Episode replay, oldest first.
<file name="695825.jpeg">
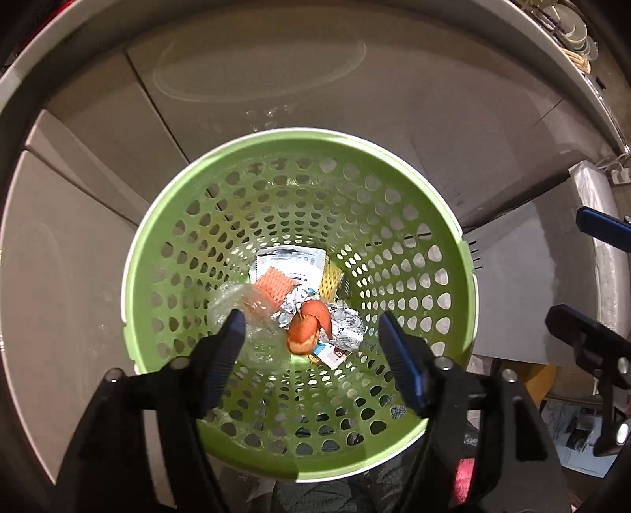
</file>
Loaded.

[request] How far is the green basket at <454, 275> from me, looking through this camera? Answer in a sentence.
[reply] The distance from the camera to the green basket at <454, 275> is 17.0 centimeters.
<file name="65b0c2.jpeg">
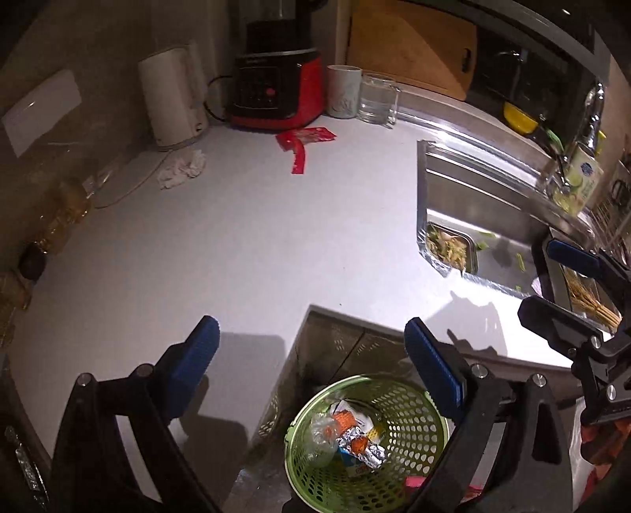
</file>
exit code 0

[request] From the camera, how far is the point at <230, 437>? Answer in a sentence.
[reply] The camera is separated from the point at <230, 437> by 16.9 centimeters.
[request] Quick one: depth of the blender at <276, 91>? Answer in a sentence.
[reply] Measured from the camera, the blender at <276, 91> is 41.6 centimeters away.
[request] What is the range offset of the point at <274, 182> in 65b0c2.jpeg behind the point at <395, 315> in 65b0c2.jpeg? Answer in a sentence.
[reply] The depth gap between the point at <395, 315> in 65b0c2.jpeg and the farther point at <274, 182> in 65b0c2.jpeg is 13.2 centimeters.
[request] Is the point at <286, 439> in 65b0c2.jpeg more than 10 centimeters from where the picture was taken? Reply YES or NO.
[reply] YES
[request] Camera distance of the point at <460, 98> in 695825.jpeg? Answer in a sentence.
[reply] Seen from the camera, the point at <460, 98> in 695825.jpeg lies at a depth of 17.0 centimeters.
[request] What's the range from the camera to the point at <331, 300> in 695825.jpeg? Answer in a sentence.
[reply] From where the picture was taken, the point at <331, 300> in 695825.jpeg is about 38.2 centimeters away.
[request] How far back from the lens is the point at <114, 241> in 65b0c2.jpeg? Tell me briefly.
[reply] The point at <114, 241> in 65b0c2.jpeg sits 30.6 centimeters from the camera.
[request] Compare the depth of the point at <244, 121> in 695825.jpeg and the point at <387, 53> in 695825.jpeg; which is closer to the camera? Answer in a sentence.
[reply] Between the point at <244, 121> in 695825.jpeg and the point at <387, 53> in 695825.jpeg, the one that comes first in depth is the point at <387, 53> in 695825.jpeg.
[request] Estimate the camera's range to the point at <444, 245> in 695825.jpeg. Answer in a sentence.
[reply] The point at <444, 245> in 695825.jpeg appears at a camera distance of 17.6 centimeters.
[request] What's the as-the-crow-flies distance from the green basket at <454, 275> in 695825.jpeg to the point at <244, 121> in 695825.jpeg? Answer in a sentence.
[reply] The green basket at <454, 275> in 695825.jpeg and the point at <244, 121> in 695825.jpeg are 21.8 centimeters apart.
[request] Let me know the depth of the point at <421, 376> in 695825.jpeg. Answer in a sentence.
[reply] The point at <421, 376> in 695825.jpeg appears at a camera distance of 7.0 centimeters.
